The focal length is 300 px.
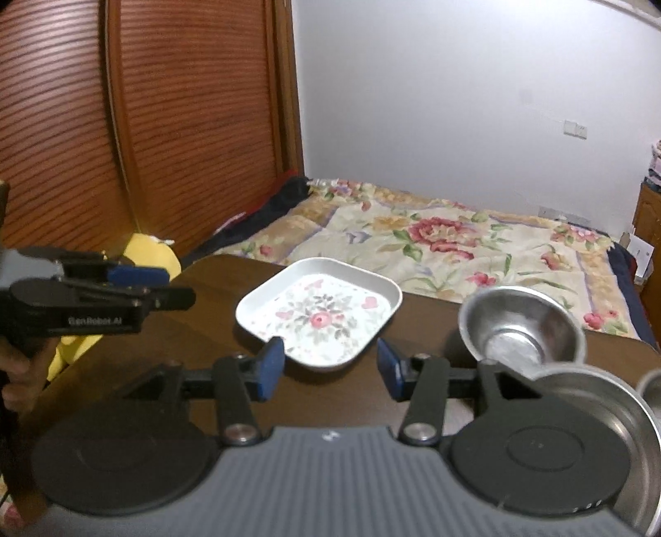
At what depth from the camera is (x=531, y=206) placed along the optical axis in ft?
5.561

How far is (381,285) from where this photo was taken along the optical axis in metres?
0.343

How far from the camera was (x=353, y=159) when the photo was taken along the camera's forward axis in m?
2.141

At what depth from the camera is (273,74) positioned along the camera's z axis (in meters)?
1.063

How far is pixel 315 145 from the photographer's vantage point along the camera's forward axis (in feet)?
7.276

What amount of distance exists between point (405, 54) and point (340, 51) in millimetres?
467

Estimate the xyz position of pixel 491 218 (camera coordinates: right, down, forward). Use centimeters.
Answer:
(66.8, -22.3, 116.3)

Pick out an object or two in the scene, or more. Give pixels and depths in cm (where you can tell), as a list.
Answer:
- white square plate (319, 315): 32.2 cm
- dark brown table (215, 330): 32.0 cm
- steel bowl (520, 330): 27.1 cm
- larger steel dish (612, 413)

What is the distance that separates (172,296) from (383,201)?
1.201 metres

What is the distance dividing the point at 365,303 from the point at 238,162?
94.8cm

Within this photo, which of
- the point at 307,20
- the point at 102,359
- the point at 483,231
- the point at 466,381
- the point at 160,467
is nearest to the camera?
the point at 160,467

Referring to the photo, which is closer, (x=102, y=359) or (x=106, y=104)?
(x=102, y=359)

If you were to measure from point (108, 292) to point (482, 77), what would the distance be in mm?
2055

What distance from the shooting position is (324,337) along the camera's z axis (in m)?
0.295

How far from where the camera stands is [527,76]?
1289 mm

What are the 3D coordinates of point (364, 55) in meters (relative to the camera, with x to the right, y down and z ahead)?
(0.208, -1.454, 1.681)

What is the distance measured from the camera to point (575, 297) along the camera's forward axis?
710 mm

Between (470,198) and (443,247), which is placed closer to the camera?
(443,247)
